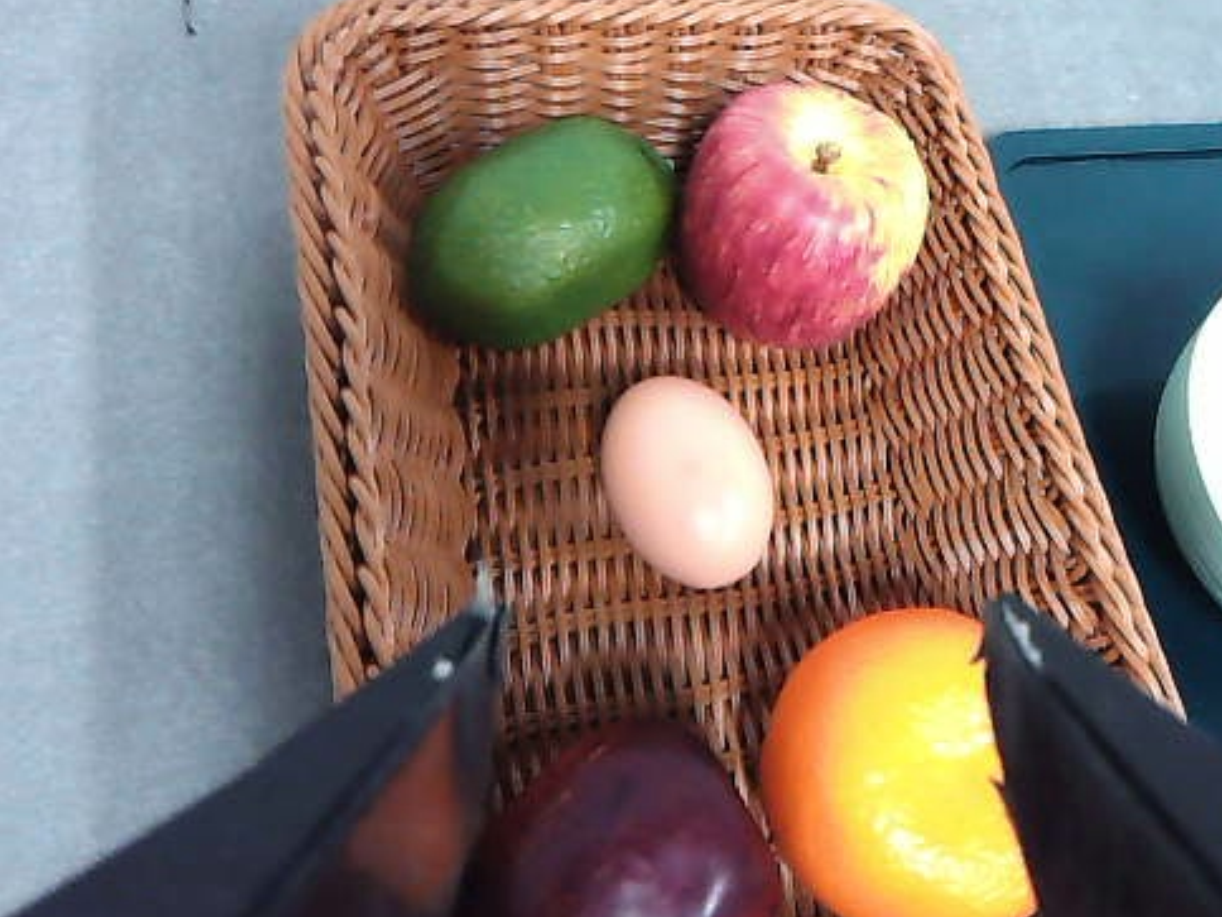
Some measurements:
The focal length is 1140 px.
With left and right reversed by mistake, which of the green bumpy fruit at <551, 226> or the red-yellow apple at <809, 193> would be picked as 'the one on the left'? Return JSON.
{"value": "the red-yellow apple"}
Turning the image 90 degrees clockwise, in which half would the red-yellow apple land, bottom or top? Return JSON.
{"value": "bottom"}
If this image had been mistakenly mirrored left-to-right, on which side of the green bumpy fruit at <551, 226> would the orange fruit at <882, 769> appear, right or left? Return JSON.
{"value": "left"}
Where should a robot be, left or right of the orange fruit at <882, 769>, to push it away from the side edge of the picture it's nearest? Return JSON.
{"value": "right"}
